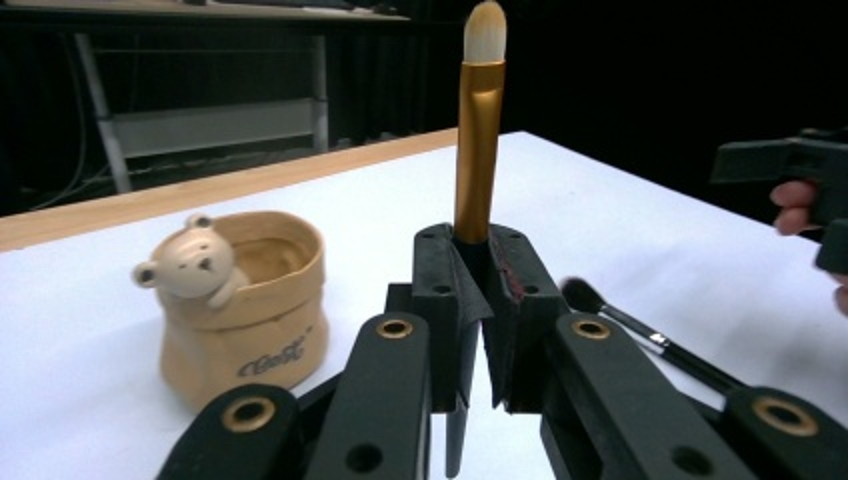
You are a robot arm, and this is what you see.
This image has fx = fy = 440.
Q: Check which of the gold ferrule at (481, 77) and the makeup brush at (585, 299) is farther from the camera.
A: Looks like the makeup brush.
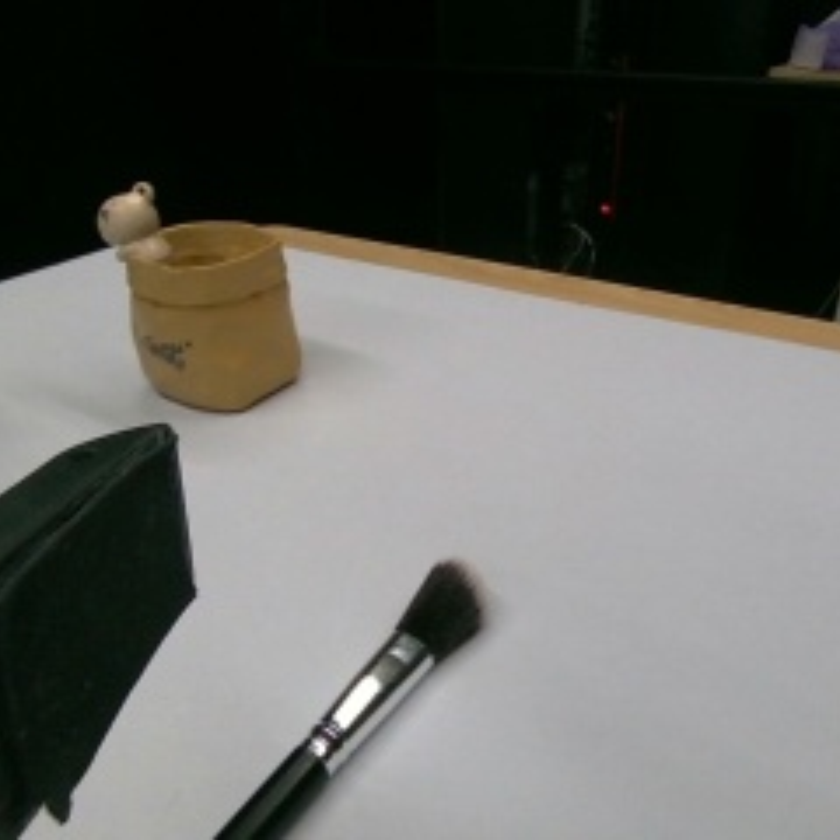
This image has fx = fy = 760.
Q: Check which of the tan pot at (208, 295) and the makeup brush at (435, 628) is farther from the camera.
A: Looks like the tan pot.
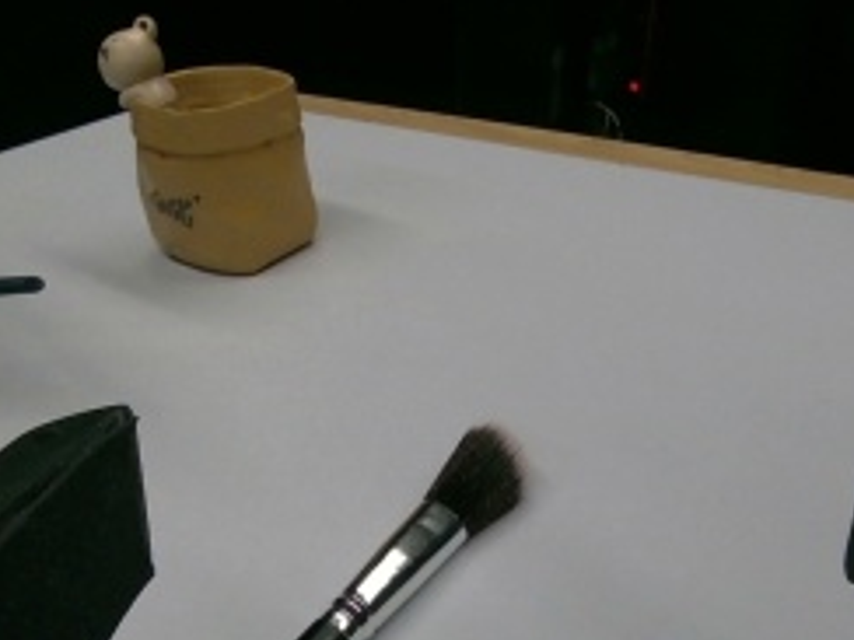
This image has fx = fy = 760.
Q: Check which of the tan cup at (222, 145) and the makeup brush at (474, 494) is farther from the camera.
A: Looks like the tan cup.
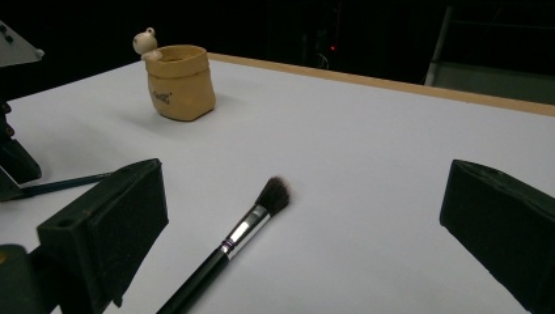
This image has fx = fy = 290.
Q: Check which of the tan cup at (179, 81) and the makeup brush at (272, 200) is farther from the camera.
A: Looks like the tan cup.
